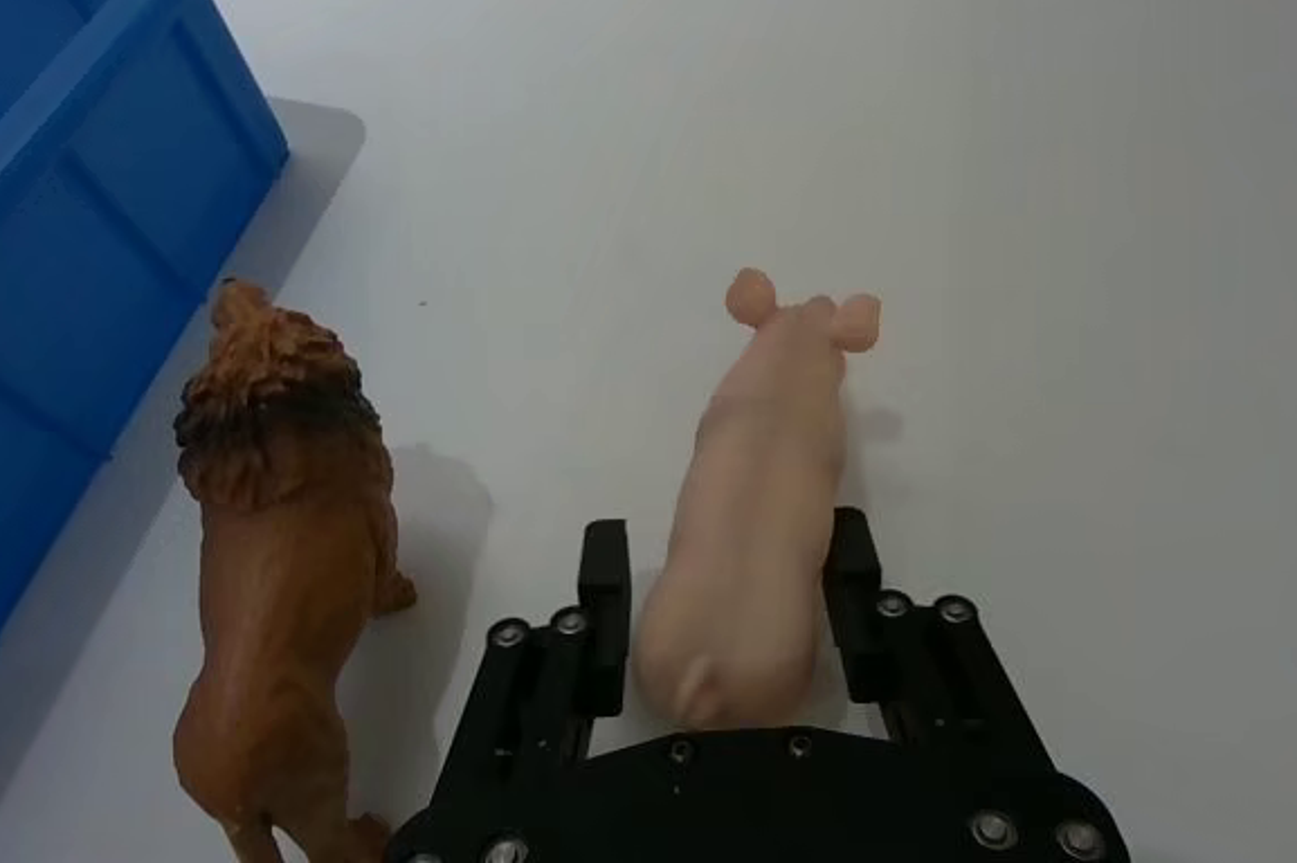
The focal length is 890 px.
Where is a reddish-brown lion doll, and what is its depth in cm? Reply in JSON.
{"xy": [279, 571], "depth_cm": 14.2}
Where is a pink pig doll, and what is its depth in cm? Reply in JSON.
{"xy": [760, 504], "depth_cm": 15.8}
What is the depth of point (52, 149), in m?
0.18
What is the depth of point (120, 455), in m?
0.21
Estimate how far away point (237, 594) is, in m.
0.14
